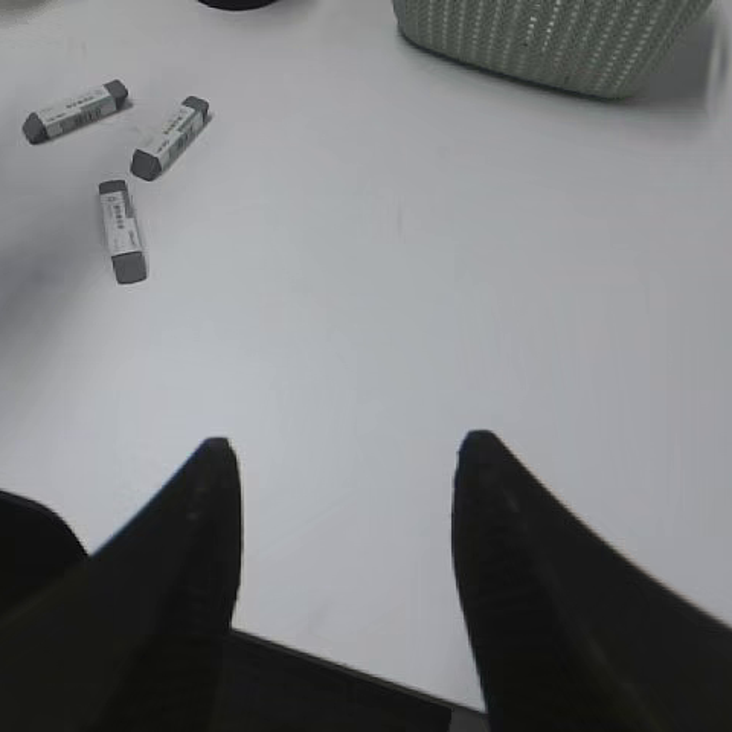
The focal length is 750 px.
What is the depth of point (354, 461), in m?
0.34
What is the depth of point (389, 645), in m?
0.30
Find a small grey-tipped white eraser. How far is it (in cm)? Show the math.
Position in the image: (80, 110)
Opposite edges: (25, 132), (127, 91)
Size in the image = √((127 - 25)² + (132 - 91)²) = 110 px
Physical size ≈ 6.1 cm
Distance from the camera = focal length · physical size / size in the image = 750 · 6.1 / 110 = 41.6 cm
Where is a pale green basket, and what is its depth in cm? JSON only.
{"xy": [589, 46], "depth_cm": 43.7}
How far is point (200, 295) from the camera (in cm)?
38.1
